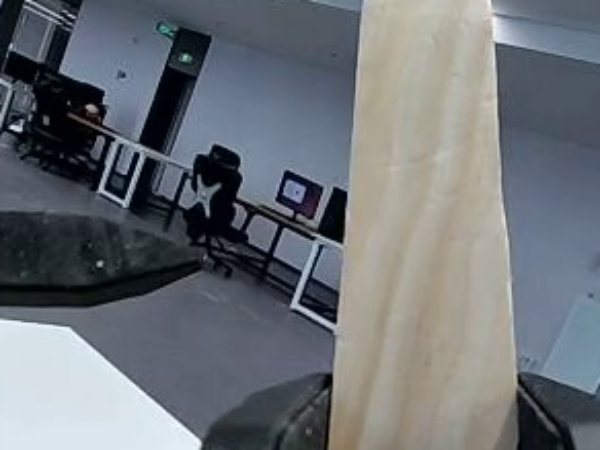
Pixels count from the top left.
The z-distance from the camera to pixel (485, 21) is 118 mm.
Pixel (422, 54) lies at roughly 116 mm from the camera.
Of pixel (432, 144) and pixel (555, 448), the one farther from the camera is pixel (432, 144).
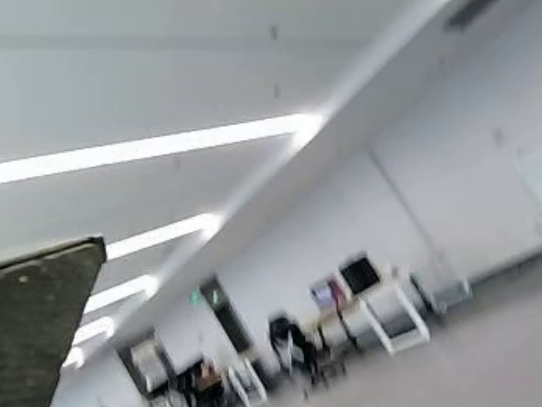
The z-distance from the camera to pixel (28, 322) is 85 mm.
Pixel (66, 245) lies at roughly 92 mm from the camera.
Of pixel (5, 21) and pixel (16, 325), the one farther from the camera is pixel (5, 21).
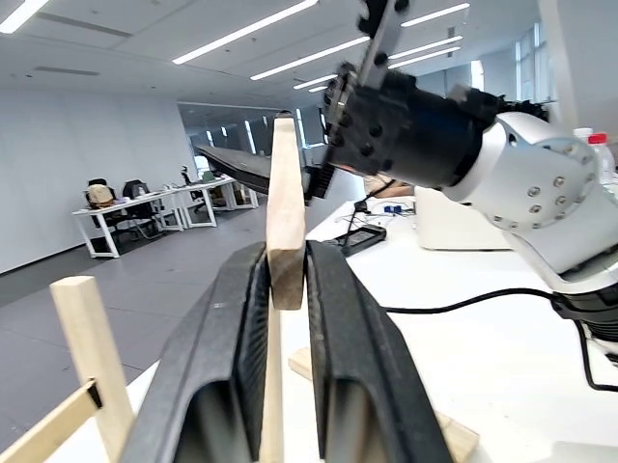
The z-distance from the camera to pixel (350, 104) is 143 mm.
Pixel (578, 308) lies at roughly 200 mm from the camera.
Of pixel (374, 132) and pixel (574, 305), the one farther from the camera is pixel (574, 305).
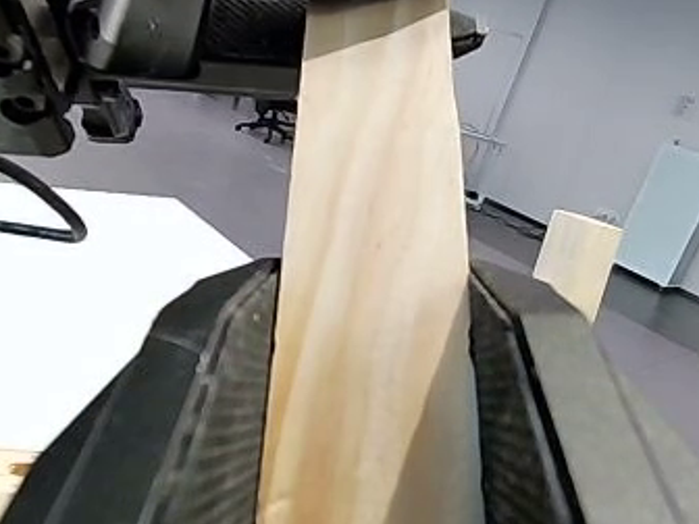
The z-distance from the camera to pixel (504, 298) is 80 mm.
Pixel (169, 77) lies at roughly 133 mm from the camera.
Of pixel (381, 308) and pixel (59, 138), the one farther from the camera is pixel (59, 138).
